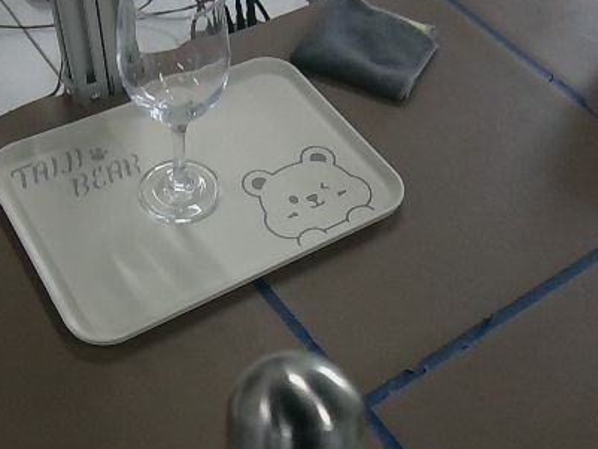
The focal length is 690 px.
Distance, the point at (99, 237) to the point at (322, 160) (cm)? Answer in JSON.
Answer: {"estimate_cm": 21.0}
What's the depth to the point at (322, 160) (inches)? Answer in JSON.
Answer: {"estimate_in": 24.8}
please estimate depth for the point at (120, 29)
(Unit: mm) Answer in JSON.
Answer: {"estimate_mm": 463}
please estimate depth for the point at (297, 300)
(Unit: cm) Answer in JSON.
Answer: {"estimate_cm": 53.6}
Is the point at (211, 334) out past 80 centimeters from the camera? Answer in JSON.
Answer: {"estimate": false}
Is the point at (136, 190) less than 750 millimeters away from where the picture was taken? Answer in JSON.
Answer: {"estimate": true}
